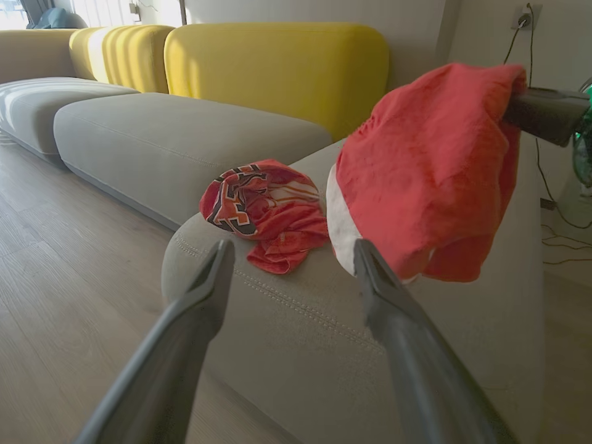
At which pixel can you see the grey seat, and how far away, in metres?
[291,333], 0.383 metres

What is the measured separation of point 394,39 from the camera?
1206mm

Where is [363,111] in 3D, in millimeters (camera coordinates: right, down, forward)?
(267, -440, 1184)

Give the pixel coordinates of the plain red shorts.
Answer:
(433, 172)

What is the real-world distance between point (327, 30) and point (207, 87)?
697 millimetres

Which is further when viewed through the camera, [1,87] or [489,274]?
[1,87]

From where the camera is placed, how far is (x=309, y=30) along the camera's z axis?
3.609 ft

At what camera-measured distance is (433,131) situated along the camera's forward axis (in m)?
0.18

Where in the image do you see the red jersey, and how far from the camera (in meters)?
(264, 209), 0.440 meters

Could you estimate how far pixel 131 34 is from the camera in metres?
1.74

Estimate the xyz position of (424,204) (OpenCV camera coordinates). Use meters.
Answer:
(0.070, -0.010, 0.162)

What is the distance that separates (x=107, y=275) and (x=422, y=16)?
56.93 inches

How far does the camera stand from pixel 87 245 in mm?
1046

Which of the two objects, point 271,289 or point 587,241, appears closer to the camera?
point 271,289

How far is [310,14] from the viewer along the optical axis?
1379mm

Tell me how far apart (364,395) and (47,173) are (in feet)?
6.23

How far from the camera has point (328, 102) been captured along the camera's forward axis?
111.4cm

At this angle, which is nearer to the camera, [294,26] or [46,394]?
[46,394]

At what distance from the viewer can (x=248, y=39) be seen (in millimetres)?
1258

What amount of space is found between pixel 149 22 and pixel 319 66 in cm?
176.2
